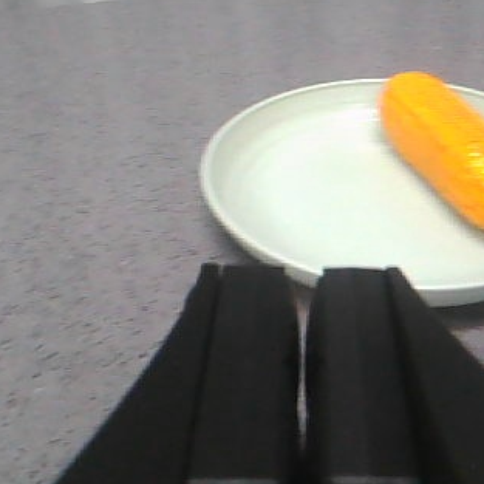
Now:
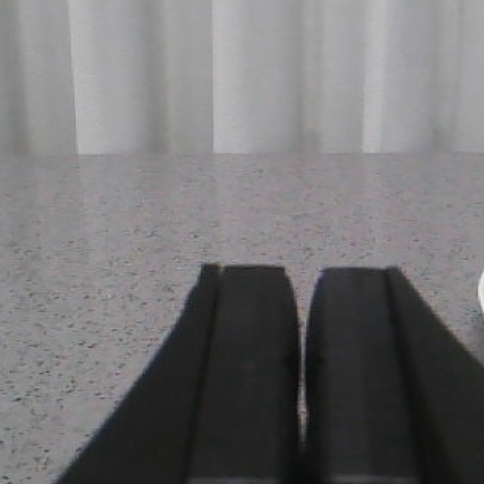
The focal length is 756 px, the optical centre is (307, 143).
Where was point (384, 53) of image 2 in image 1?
out of view
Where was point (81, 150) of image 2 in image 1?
out of view
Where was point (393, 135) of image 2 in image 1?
out of view
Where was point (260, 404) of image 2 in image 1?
on the gripper
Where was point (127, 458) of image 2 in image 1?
on the gripper
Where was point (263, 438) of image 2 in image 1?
on the gripper
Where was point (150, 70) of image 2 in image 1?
out of view
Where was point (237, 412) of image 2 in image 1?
on the gripper
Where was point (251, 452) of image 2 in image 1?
on the gripper
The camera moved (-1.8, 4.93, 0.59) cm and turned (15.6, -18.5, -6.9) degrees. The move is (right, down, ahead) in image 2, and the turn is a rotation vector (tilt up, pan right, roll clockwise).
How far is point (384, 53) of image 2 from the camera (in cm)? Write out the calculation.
Same point in image 1: out of view, so can't triangulate
Estimated depth ≈ 70.3 cm
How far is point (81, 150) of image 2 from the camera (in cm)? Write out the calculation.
Same point in image 1: out of view, so can't triangulate
Estimated depth ≈ 73.3 cm
